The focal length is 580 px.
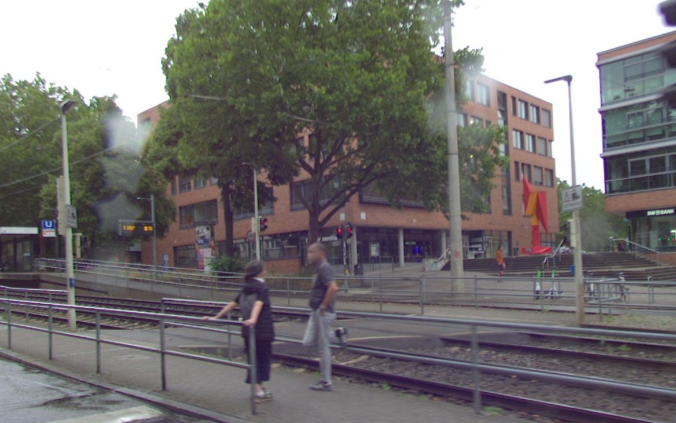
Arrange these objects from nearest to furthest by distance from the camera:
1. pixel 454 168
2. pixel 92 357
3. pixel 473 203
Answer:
pixel 92 357, pixel 454 168, pixel 473 203

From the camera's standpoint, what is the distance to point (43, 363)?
9591mm

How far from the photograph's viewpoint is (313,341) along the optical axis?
6811 millimetres

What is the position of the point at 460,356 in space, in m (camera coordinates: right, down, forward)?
(2.24, 2.58, 10.35)

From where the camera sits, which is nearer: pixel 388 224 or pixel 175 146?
pixel 175 146

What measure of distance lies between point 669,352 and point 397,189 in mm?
22606

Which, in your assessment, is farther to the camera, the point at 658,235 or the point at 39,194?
the point at 39,194

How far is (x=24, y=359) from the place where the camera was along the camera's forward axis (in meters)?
9.84

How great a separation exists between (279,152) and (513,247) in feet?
118

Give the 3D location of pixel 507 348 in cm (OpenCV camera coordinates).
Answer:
(309, 241, 1026)

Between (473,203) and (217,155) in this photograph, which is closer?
(473,203)

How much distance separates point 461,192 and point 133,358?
16.0 m

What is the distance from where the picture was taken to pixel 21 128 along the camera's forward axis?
191ft

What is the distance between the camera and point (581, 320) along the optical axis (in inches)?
532

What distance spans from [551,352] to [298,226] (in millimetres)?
35646

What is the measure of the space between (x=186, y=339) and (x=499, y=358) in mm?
6895

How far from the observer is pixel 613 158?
41.0 m

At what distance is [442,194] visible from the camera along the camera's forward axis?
29.8m

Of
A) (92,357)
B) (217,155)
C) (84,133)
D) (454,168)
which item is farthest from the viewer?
(84,133)

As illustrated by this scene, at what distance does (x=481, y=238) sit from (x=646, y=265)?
1781 cm

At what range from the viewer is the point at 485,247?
52720mm

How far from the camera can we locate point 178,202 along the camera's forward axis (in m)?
57.4

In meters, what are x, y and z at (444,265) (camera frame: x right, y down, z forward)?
(7.43, 3.65, 39.85)
